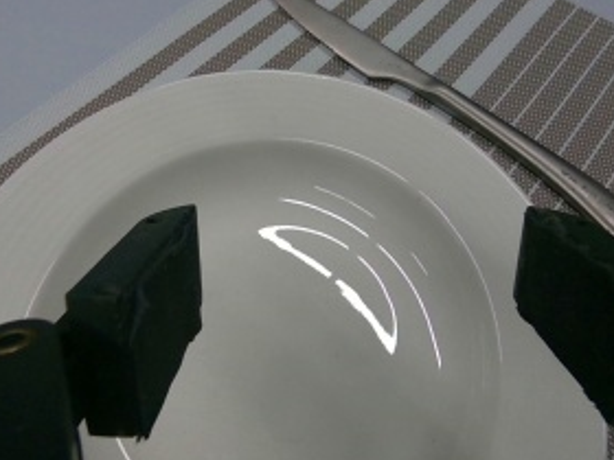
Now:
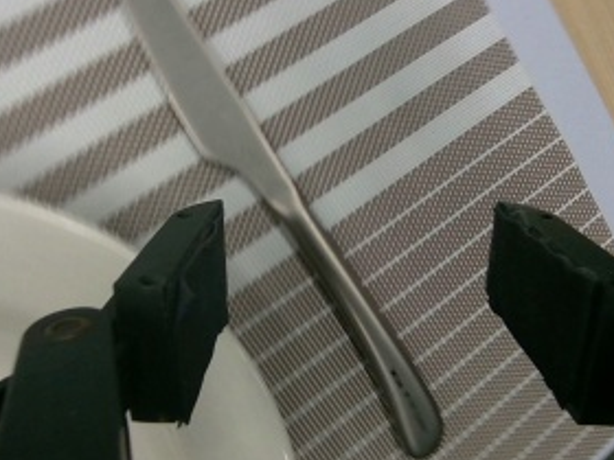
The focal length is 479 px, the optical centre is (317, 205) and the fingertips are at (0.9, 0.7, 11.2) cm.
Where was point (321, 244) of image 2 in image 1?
[470, 106]
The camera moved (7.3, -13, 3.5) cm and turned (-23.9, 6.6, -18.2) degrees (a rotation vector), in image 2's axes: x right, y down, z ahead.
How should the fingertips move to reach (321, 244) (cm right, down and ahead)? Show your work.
In image 1: (470, 106)
Lens distortion: small
Corrected for the turn = (470, 106) rotated by (23.9, -6.6, 18.2) degrees = (492, -68)
Shift in y = -68 - 244 = -312 px
Pixels from centre = -68 - 205 = -273 px
Depth = (focal length × move down - pixels from centre × move ahead) / shift = (479 × (-13) - (-273) × 3.5) / (-312) = (-6227 - (-955.5)) / (-312) = -5271.5 / (-312) = 16.9 cm
Right of the camera = (x - centre x) × depth / focal length = (321 - 317) × 16.9 / 479 = 0.1 cm
Down from the camera = (y - centre y) × depth / focal length = (244 - 205) × 16.9 / 479 = 1.4 cm
From the fingertips = (right, down, depth) - fingertips = (0.1, 1.4, 16.9) - (0.9, 0.7, 11.2) = (-0.8, 0.7, 5.7) cm
Would the fingertips close on that exact spot? no
